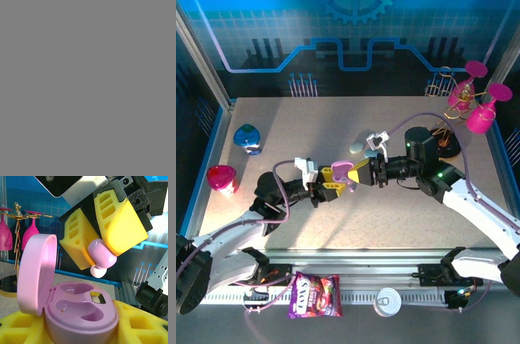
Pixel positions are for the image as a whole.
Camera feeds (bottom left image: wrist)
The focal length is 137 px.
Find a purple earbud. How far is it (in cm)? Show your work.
Pixel: (101, 258)
Edges: (88, 247), (106, 268)
Size in pixels = √((106 − 88)² + (268 − 247)²) = 28 px
True size ≈ 2.0 cm
Depth = focal length × true size / size in pixels = 137 × 2.0 / 28 = 9.8 cm
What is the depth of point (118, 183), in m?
0.112
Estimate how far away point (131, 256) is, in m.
0.711
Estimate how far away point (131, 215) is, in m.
0.091
